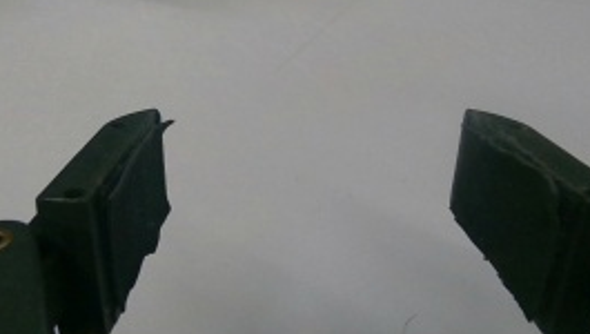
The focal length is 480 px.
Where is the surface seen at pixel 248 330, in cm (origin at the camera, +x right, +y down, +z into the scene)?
(-1.4, 4.7, 14.4)

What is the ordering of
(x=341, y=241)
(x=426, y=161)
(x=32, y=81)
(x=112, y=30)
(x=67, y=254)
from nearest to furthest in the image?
1. (x=67, y=254)
2. (x=341, y=241)
3. (x=426, y=161)
4. (x=32, y=81)
5. (x=112, y=30)

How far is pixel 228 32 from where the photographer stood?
284mm

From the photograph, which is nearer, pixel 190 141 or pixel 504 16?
pixel 190 141

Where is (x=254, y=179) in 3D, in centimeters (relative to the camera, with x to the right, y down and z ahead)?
(-1.6, 0.5, 18.9)

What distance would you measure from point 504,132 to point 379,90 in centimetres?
13.8

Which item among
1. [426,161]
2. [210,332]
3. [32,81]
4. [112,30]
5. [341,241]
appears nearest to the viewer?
[210,332]

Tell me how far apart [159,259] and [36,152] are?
0.305ft

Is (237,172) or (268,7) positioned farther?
(268,7)

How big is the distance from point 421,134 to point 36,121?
0.181 metres

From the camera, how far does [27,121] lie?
229 mm

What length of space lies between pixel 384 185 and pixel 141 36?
187 millimetres

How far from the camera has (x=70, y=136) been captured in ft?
0.715

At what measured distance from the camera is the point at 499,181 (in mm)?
89

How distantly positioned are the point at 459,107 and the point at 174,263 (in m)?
0.136

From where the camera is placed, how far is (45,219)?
7.0 cm

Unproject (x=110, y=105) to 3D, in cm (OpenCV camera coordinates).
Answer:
(-9.2, -3.0, 23.4)

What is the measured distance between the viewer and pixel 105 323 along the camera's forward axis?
3.01 inches

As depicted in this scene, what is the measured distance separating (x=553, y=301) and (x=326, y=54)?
0.196 meters

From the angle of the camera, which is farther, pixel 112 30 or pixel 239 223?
pixel 112 30

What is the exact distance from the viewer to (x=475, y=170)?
96 millimetres

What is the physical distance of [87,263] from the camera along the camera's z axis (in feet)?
0.235

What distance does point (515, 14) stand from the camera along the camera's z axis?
27.3 centimetres
